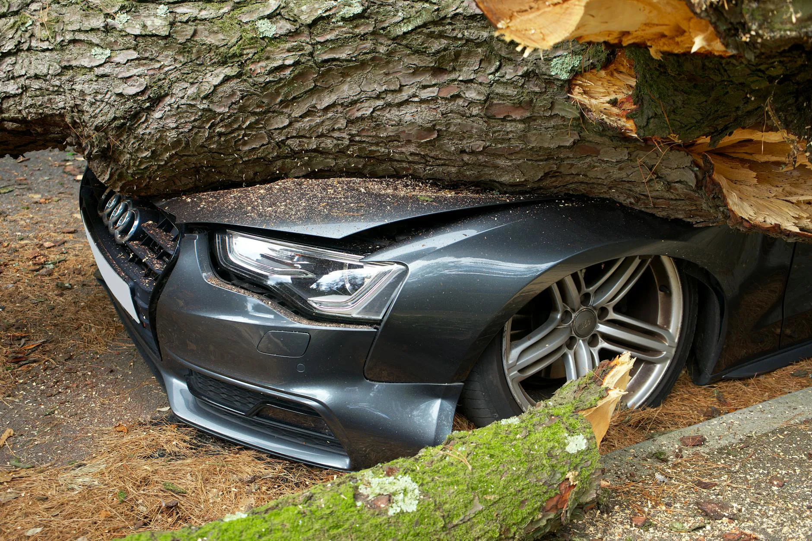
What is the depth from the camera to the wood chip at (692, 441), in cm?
252.9
